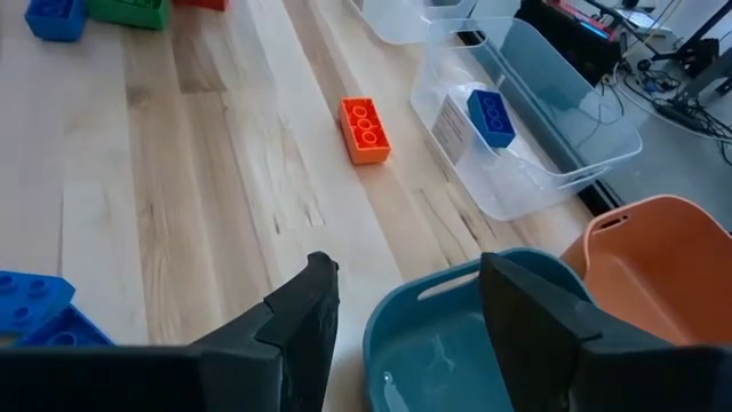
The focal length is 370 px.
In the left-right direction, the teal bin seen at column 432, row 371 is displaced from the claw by 0.030 m to the right.
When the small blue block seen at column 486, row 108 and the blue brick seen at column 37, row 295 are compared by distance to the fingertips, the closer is the blue brick.
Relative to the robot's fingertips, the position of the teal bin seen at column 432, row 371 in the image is lower.
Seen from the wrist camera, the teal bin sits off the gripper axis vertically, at 0.135 m down.
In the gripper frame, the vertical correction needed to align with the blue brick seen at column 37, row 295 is 0.061 m down.
